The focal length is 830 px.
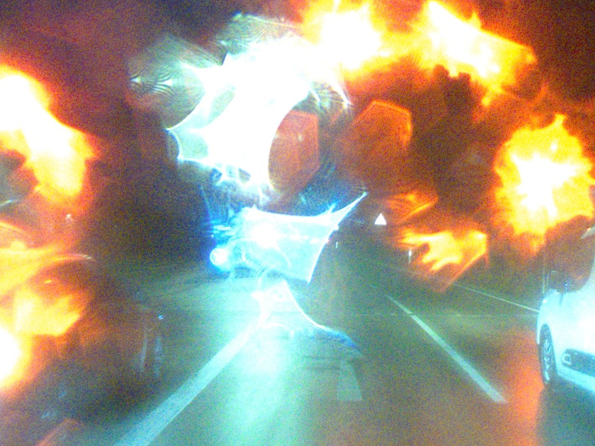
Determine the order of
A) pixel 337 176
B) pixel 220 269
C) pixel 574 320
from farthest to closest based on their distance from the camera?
pixel 337 176, pixel 220 269, pixel 574 320

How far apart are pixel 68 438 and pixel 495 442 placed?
3.13 meters

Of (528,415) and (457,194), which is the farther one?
(457,194)

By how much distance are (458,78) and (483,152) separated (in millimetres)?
24202

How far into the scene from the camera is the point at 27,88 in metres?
12.6

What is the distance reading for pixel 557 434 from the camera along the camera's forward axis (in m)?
6.51

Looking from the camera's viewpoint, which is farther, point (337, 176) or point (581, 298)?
point (337, 176)

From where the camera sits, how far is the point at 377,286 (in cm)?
5958

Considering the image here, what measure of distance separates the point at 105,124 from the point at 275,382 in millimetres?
5519

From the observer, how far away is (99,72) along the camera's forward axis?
1272cm

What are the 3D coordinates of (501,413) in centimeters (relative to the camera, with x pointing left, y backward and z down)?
(-183, -727, 163)

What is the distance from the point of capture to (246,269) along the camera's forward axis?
33514 mm

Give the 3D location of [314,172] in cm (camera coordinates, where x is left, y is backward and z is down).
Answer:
(-87, -4154, -240)

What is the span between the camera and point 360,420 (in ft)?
23.7

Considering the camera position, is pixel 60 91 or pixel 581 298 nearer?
pixel 581 298

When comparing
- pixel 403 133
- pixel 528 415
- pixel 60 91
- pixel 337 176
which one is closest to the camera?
pixel 528 415

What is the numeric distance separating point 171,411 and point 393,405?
6.67 feet

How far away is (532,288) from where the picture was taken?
916 inches

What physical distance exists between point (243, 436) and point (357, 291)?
52790 mm

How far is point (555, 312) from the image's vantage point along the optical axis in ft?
28.3

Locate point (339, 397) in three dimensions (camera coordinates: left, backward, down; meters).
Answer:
(-0.42, -8.21, 1.66)

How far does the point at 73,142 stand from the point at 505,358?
704 cm

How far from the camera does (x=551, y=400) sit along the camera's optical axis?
7.91 m
